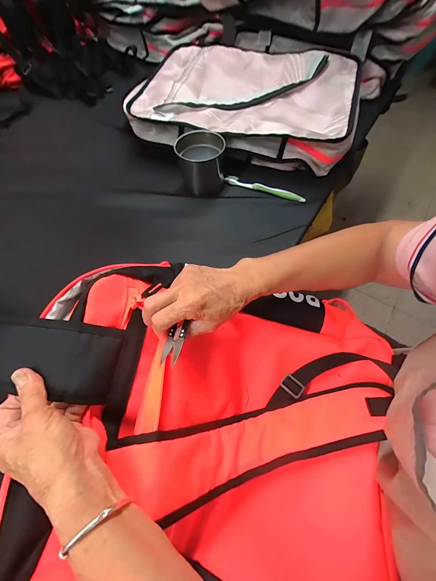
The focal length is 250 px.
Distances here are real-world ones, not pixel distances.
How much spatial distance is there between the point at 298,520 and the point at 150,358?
276 mm

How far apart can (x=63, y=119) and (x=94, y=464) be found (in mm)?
889

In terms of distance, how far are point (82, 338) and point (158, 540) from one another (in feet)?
0.64

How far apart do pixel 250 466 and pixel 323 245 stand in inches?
12.02

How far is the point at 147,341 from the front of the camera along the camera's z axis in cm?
30.5

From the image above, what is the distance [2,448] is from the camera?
0.22m

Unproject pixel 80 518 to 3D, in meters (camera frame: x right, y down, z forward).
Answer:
(-0.106, 0.175, 0.194)

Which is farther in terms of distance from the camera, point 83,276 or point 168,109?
point 168,109

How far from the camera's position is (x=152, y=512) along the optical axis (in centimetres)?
23.3

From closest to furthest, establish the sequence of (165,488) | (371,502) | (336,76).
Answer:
(165,488)
(371,502)
(336,76)

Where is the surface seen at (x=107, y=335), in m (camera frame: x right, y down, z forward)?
(-0.126, 0.051, 0.287)

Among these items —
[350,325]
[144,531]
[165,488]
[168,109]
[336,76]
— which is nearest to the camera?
[144,531]

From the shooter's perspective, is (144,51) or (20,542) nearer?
(20,542)

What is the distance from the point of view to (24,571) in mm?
220

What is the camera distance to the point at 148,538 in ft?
0.68

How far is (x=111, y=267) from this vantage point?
36.8 cm

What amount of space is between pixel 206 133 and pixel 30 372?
53.0cm

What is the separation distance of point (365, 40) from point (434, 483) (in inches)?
40.83

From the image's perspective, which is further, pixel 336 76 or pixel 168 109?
pixel 336 76

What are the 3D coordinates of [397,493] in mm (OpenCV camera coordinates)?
(150, 170, 211)

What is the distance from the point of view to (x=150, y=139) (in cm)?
61.4

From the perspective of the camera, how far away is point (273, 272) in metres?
0.31

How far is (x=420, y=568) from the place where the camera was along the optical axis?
0.20 m
